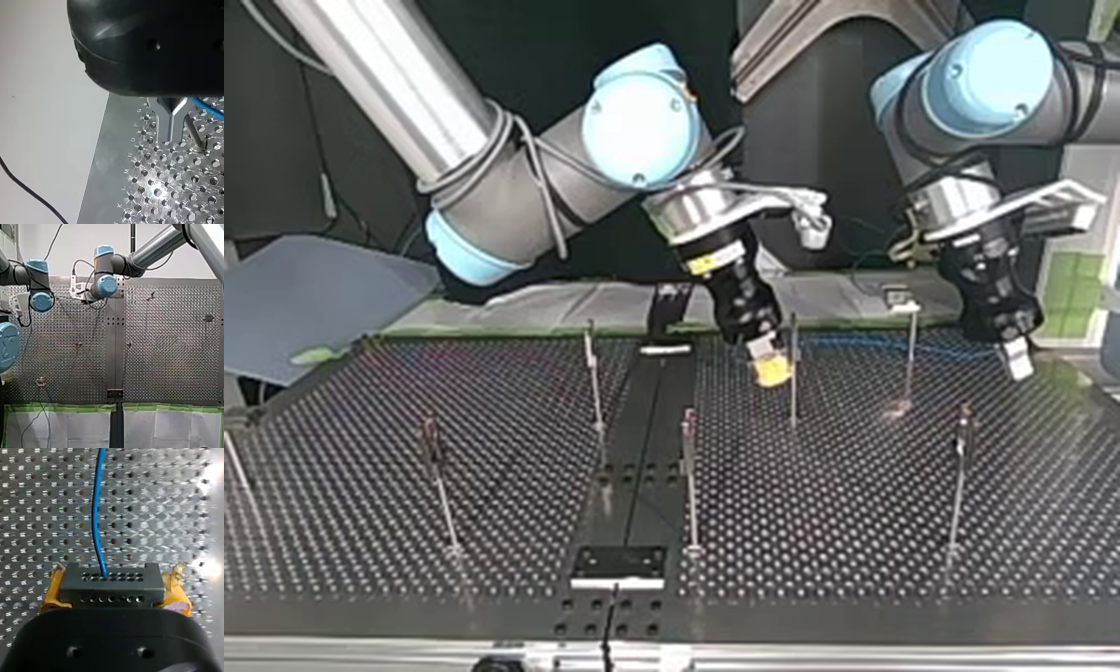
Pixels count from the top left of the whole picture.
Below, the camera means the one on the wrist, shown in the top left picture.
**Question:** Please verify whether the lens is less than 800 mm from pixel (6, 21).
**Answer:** no

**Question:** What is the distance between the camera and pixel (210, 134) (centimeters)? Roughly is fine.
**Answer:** about 34 cm

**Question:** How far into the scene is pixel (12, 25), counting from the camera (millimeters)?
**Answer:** about 1751 mm

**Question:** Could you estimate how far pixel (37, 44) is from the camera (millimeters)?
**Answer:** about 1615 mm

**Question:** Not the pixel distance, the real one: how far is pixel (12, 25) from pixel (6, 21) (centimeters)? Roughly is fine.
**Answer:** about 6 cm

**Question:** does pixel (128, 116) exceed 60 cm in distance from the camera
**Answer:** no

